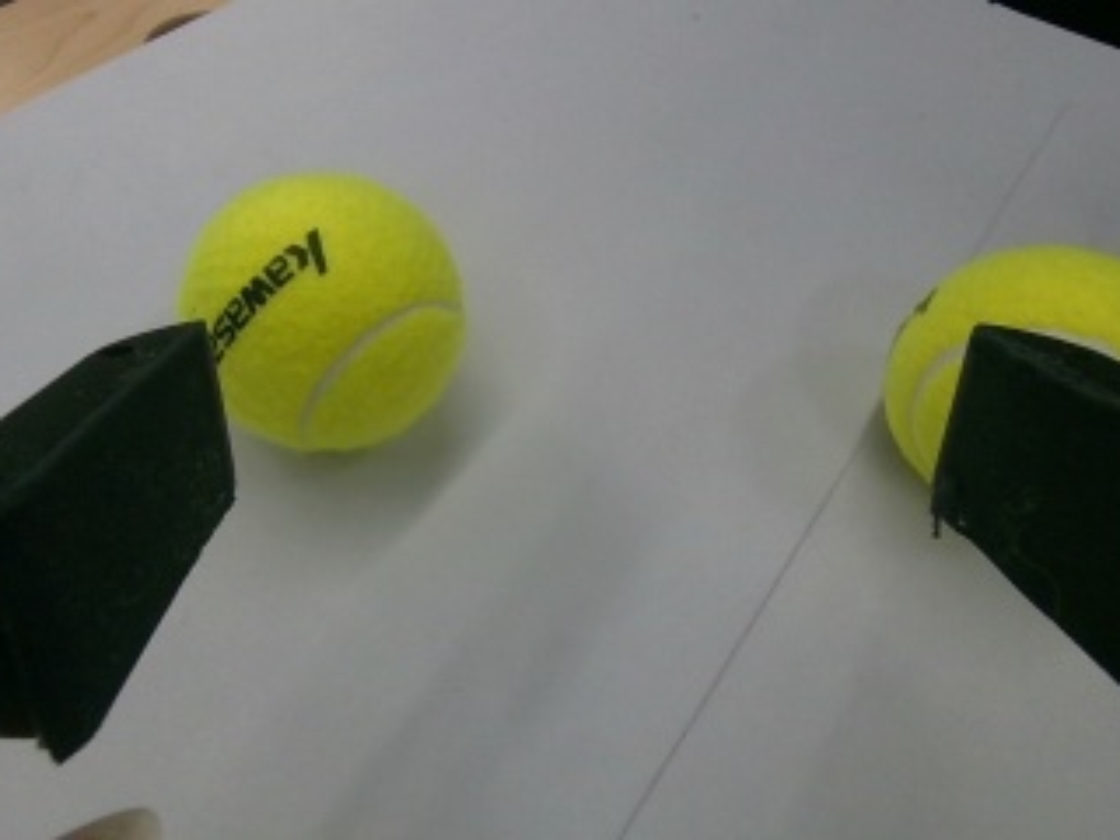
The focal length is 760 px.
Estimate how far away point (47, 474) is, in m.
0.063
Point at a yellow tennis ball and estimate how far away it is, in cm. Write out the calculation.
Pixel: (320, 288)
Edge pixels: (264, 182), (391, 435)
Apparent span = sqrt((391 - 264)**2 + (435 - 182)**2) = 283 px
True span ~ 6.1 cm
Distance from the camera = focal length * true span / apparent span = 760 * 6.1 / 283 = 16.4 cm
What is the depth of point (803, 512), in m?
0.200
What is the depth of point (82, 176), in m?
0.251
